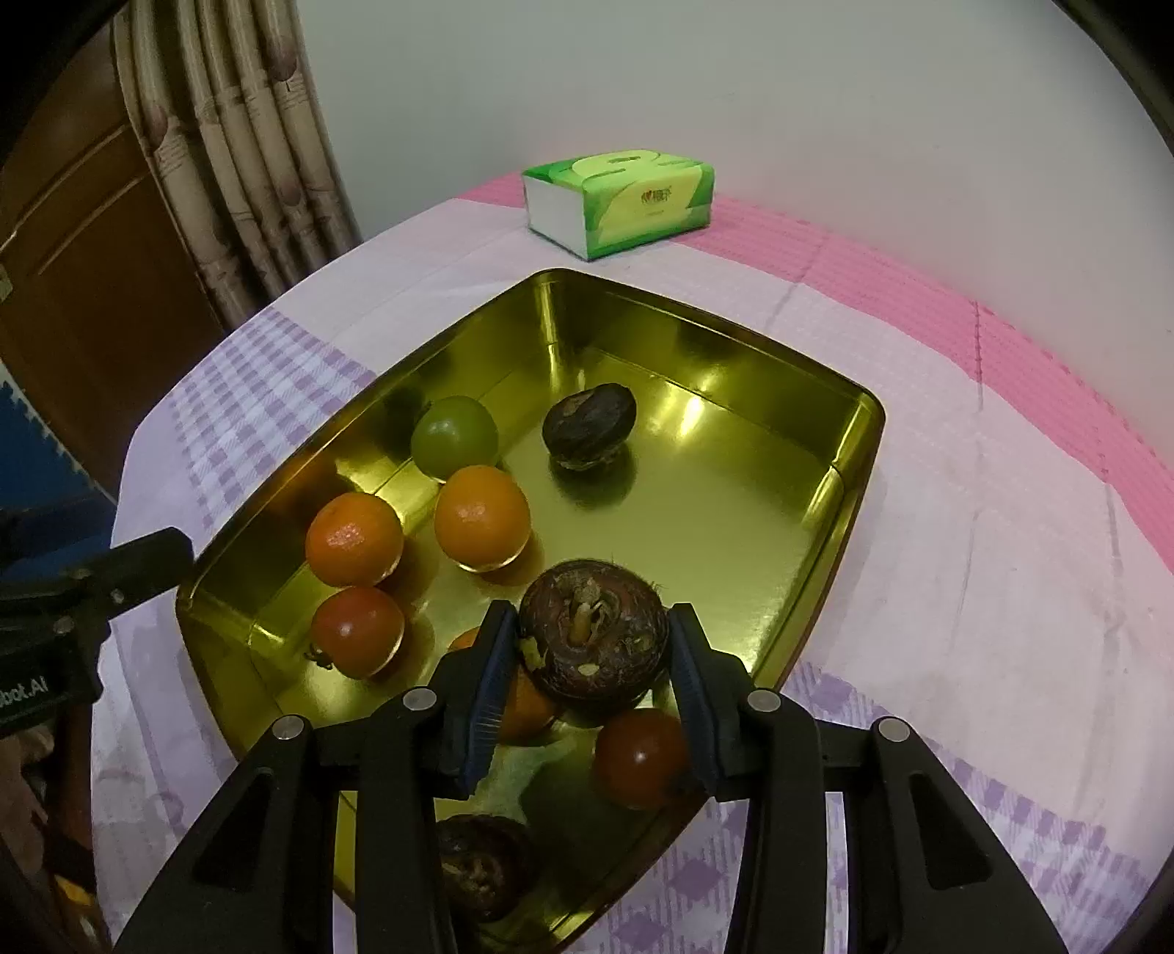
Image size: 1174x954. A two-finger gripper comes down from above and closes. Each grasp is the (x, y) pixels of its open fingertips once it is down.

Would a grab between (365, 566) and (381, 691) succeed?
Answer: No

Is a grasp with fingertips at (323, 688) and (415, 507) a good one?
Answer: Yes

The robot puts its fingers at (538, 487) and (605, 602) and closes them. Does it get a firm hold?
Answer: No

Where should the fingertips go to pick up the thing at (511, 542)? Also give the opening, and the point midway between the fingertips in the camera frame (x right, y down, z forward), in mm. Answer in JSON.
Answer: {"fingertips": [[430, 528], [557, 536]], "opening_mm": 53, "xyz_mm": [-38, 14, 173]}

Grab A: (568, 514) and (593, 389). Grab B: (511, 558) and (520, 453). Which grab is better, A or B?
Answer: A

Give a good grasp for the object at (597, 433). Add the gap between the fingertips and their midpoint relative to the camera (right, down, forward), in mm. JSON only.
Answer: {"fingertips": [[506, 429], [671, 480]], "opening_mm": 79, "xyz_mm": [-2, -19, 192]}

